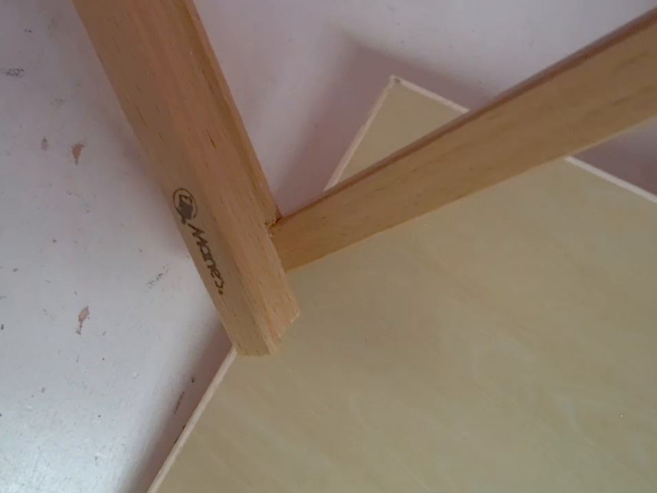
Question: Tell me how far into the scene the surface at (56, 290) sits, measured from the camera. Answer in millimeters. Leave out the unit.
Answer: 163

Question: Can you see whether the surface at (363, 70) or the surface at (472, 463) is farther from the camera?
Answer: surface at (363, 70)

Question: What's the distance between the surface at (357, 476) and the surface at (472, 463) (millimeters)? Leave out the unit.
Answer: 42

